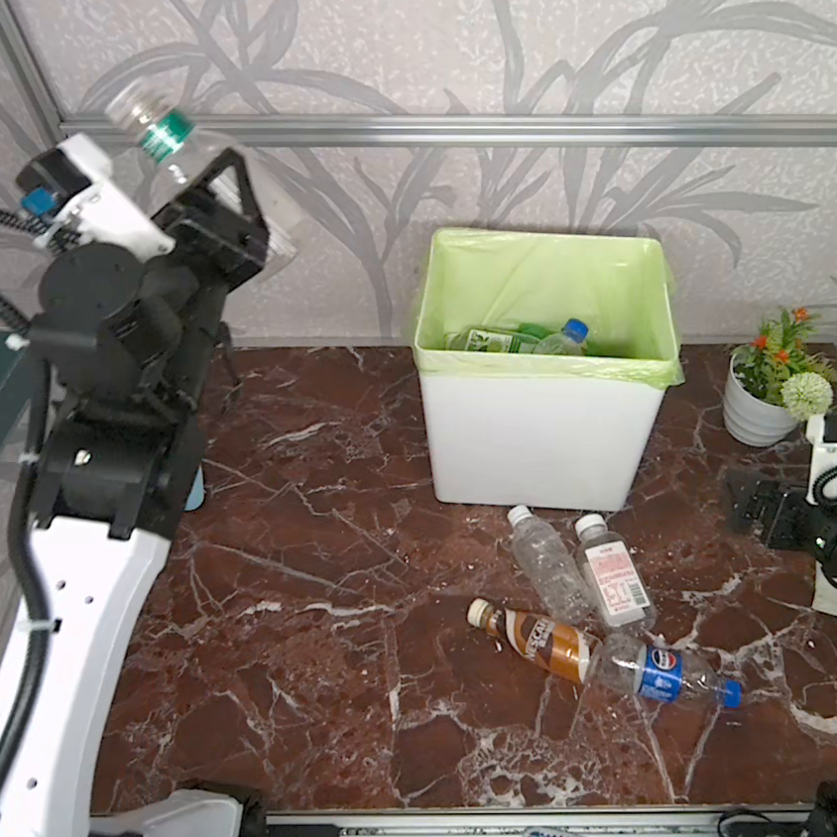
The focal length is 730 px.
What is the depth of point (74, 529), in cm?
42.0
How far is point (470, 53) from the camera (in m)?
0.916
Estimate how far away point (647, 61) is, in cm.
93.2
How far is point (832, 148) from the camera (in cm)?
102.1
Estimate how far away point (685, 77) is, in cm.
94.7
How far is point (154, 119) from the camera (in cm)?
53.4
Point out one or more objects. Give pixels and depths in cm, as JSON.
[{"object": "pepsi bottle blue cap", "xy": [644, 670], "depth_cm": 82.9}, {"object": "clear bottle white cap", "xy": [557, 578], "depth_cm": 95.9}]
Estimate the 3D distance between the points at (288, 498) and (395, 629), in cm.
26.1
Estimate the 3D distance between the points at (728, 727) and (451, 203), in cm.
78.4
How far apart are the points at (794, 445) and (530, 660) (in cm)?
54.1
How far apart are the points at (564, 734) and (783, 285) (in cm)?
80.3
